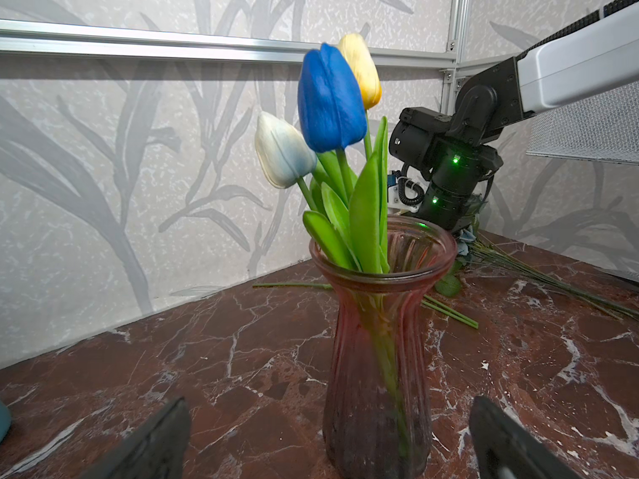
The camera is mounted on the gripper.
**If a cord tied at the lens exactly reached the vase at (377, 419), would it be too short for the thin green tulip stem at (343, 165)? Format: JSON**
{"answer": "no"}

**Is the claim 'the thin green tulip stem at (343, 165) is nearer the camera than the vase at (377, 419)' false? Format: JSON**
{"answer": "no"}

